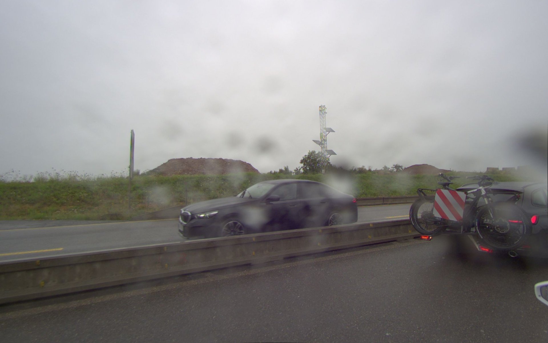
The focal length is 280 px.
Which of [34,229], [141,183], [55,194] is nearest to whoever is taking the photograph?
[34,229]

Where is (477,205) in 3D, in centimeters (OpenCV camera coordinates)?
(321, 49, 449)

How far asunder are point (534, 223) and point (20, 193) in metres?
21.5

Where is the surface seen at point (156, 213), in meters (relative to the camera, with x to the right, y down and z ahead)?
(-4.69, 1.51, 11.06)

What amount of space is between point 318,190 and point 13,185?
18.3 meters

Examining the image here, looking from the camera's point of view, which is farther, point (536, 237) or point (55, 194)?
point (55, 194)

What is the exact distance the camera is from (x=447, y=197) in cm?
465

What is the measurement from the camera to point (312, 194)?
7.30 meters

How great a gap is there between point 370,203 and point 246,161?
34.1 meters

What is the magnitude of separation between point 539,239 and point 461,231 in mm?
1085

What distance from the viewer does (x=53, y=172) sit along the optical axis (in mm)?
18023

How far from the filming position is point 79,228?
333 inches

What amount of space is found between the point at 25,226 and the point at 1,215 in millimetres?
4460

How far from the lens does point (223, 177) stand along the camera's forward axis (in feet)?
71.9

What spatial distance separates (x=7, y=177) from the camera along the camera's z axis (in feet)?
58.5

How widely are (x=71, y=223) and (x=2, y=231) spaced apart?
184 cm

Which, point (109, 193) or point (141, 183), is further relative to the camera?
point (141, 183)

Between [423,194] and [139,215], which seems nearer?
[423,194]

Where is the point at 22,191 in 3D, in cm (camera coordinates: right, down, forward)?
(-1435, 95, 1592)

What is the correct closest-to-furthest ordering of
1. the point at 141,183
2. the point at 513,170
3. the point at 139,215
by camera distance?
1. the point at 139,215
2. the point at 141,183
3. the point at 513,170

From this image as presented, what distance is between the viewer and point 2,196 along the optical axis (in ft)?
49.8

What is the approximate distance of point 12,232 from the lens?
7.87 meters

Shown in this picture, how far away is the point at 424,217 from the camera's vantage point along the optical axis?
487 centimetres
